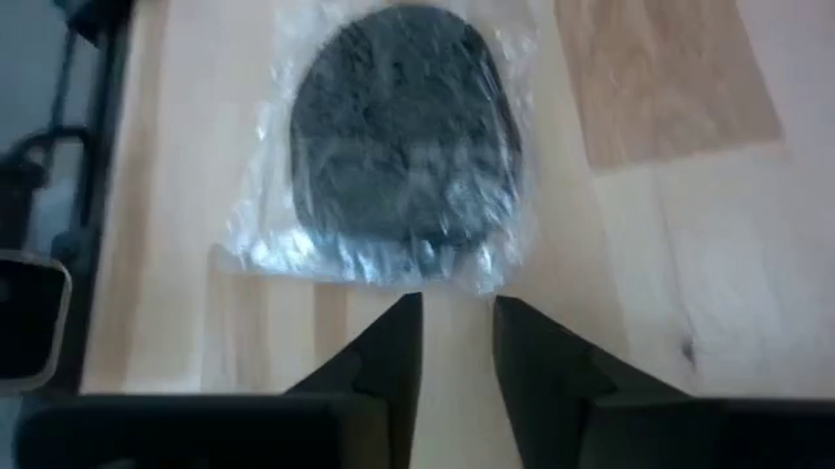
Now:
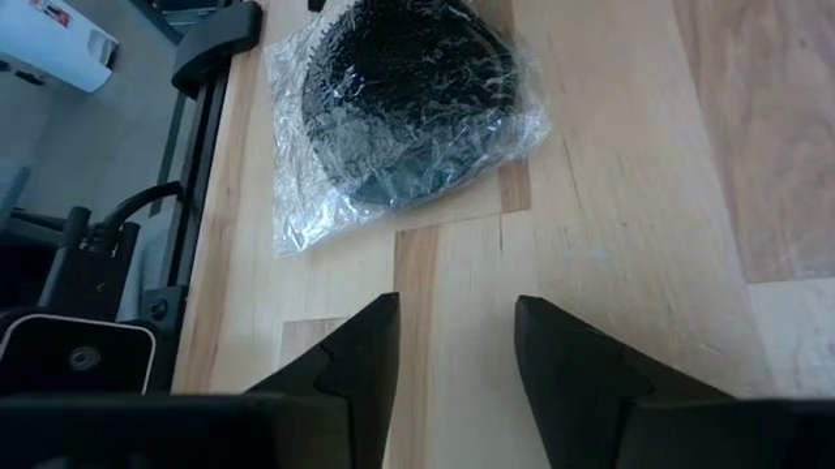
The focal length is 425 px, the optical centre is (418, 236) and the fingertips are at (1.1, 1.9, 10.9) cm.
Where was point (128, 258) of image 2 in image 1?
[28, 198]
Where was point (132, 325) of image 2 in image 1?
[45, 262]
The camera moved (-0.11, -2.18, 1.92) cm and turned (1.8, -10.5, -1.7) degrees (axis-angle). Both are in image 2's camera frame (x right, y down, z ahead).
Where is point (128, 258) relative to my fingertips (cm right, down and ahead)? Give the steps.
In image 1: (28, 198)
Lens distortion: small
With the camera's turn undone = (28, 198) rotated by (-1.8, 10.5, 1.7) degrees = (154, 207)
Parallax in y = 207 - 258 = -51 px
Pixels from centre = 207 - 236 = -29 px
Depth = (focal length · move down - pixels from centre · move ahead) / parallax = (425 · (-2.18) - (-29) · 1.92) / (-51) = (-926.5 - (-55.68)) / (-51) = -870.82 / (-51) = 17.1 cm
Right of the camera = (x - centre x) · depth / focal length = (128 - 418) · 17.1 / 425 = -11.7 cm
Down from the camera = (y - centre y) · depth / focal length = (258 - 236) · 17.1 / 425 = 0.9 cm
Offset = (right, down, depth) - fingertips = (-11.7, 0.9, 17.1) - (1.1, 1.9, 10.9) = (-12.8, -1.0, 6.2) cm
Between the fingers? no
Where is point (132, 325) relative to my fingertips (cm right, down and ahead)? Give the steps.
In image 1: (45, 262)
Lens distortion: small
With the camera's turn undone = (45, 262) rotated by (-1.8, 10.5, 1.7) degrees = (164, 263)
Parallax in y = 263 - 325 = -62 px
Pixels from centre = 263 - 236 = 27 px
Depth = (focal length · move down - pixels from centre · move ahead) / parallax = (425 · (-2.18) - 27 · 1.92) / (-62) = (-926.5 - 51.84) / (-62) = -978.34 / (-62) = 15.8 cm
Right of the camera ≈ -10.8 cm
Down from the camera ≈ 3.4 cm
Offset = (right, down, depth) - fingertips = (-10.8, 3.4, 15.8) - (1.1, 1.9, 10.9) = (-11.9, 1.5, 4.9) cm
Between the fingers? no
